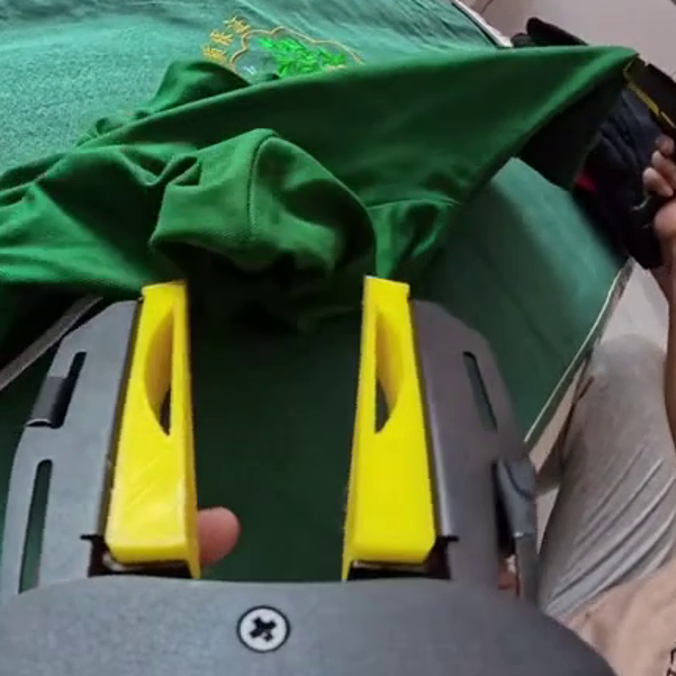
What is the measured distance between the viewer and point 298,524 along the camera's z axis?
0.400 metres

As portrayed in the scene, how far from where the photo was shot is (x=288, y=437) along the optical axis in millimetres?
429

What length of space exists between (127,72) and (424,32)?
101.3 cm

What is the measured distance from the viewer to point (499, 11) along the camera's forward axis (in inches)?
122.56

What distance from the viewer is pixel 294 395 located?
1.477ft

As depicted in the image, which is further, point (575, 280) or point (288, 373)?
point (575, 280)

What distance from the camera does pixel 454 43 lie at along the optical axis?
48.62 inches

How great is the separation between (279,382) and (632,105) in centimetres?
135.3

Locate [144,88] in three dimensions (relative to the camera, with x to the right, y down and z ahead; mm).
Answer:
(-259, -341, 502)

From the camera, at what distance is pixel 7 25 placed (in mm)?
413

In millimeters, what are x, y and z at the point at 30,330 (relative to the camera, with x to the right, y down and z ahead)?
(-259, -1, 315)

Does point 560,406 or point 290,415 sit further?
point 560,406

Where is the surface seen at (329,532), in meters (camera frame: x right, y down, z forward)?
(-0.005, 0.191, 0.413)

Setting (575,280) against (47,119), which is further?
(575,280)

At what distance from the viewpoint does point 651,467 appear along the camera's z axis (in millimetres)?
744

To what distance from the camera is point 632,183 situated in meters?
1.046

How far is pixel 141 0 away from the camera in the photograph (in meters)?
0.563

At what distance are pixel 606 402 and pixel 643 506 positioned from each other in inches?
8.87

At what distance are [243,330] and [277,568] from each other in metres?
0.236

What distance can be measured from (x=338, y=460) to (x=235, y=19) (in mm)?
772

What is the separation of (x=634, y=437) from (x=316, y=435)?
70.6cm
